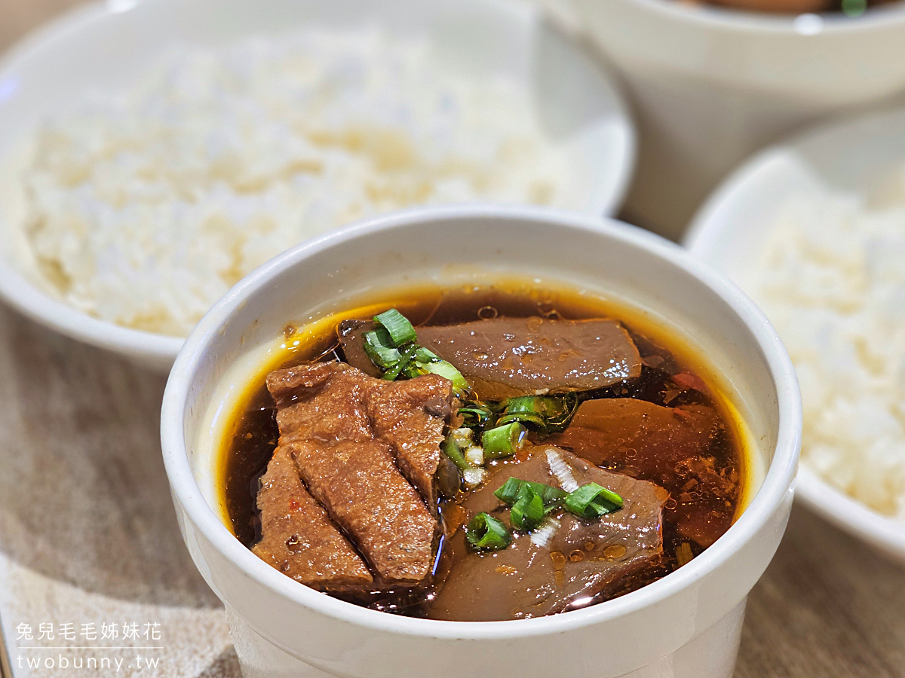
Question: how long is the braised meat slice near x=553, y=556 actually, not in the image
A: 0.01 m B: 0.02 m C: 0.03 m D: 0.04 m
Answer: D

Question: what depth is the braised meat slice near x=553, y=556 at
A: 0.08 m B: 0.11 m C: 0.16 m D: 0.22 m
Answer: D

